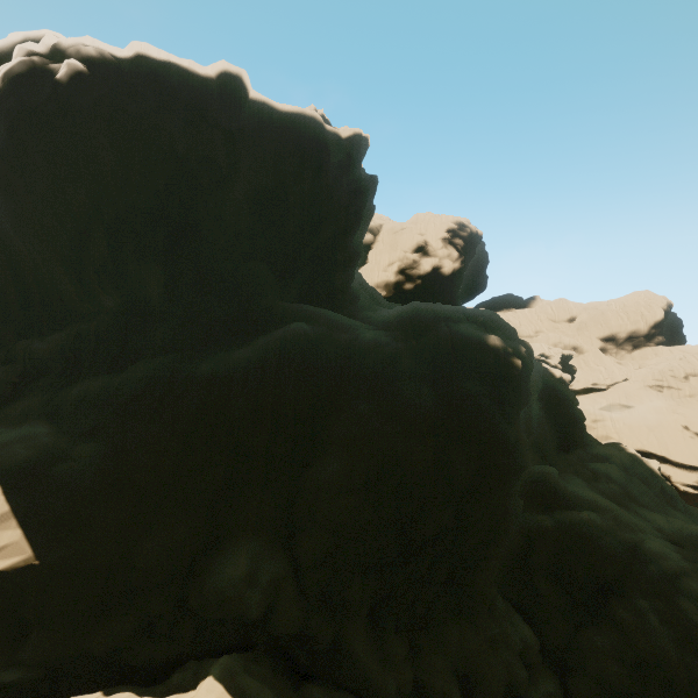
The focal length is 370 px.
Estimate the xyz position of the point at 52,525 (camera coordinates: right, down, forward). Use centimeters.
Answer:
(-1433, 854, 1748)

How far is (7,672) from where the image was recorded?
15.6 metres

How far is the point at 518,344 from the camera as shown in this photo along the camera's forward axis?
25.7m

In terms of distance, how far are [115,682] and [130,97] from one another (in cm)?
3232

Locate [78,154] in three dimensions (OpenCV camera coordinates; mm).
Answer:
(-16062, -11528, 21990)

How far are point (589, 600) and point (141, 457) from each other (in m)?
28.9

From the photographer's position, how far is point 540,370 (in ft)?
125

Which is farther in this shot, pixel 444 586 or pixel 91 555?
pixel 444 586

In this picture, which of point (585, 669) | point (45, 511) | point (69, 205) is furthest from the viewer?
point (69, 205)

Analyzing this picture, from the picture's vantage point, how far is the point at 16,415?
21.9m

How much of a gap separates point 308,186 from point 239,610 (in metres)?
30.7

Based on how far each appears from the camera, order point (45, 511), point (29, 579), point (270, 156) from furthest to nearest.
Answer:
point (270, 156) → point (45, 511) → point (29, 579)

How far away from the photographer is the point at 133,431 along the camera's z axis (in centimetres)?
2219

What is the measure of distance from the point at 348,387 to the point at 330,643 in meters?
13.7

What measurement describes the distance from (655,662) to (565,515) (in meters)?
8.56

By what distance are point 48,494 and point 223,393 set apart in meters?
10.4

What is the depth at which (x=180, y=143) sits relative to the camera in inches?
1017

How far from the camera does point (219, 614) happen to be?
17445 millimetres

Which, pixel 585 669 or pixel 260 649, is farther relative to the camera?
pixel 585 669

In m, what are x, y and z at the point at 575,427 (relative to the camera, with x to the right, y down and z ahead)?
(24.48, 8.57, 40.73)

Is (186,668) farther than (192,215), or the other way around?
(192,215)

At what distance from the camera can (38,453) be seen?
1933cm

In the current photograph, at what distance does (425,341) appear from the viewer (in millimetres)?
26398
